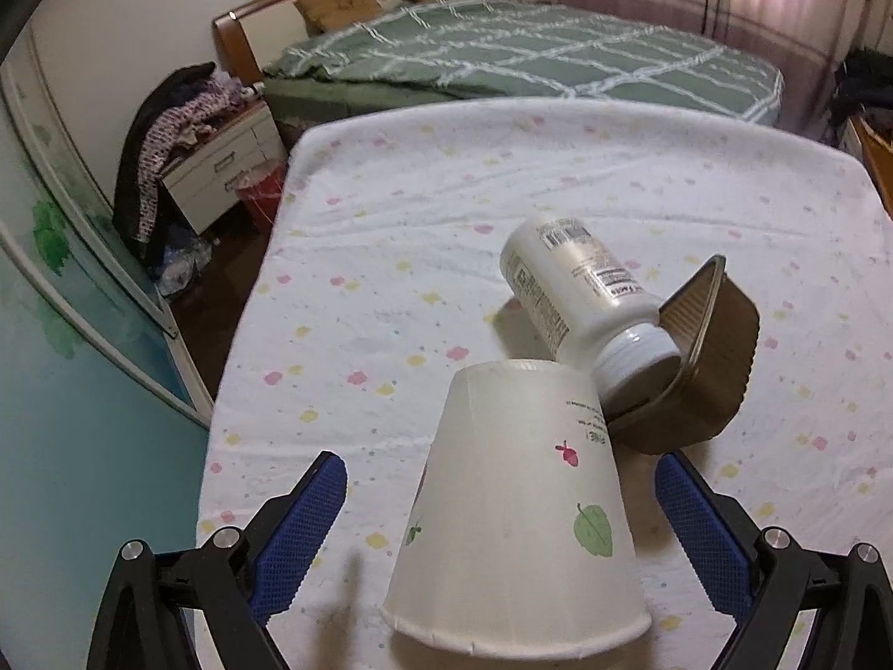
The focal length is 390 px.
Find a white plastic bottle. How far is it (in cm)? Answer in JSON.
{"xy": [593, 317], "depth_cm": 13.3}
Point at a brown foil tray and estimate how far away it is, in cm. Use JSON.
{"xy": [708, 317], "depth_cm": 10.4}
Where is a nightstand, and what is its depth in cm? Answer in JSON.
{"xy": [202, 181], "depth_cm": 117.9}
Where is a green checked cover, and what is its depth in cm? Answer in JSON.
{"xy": [466, 47], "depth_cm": 106.3}
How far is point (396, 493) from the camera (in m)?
0.15
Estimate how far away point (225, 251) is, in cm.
141.9
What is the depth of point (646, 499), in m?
0.14
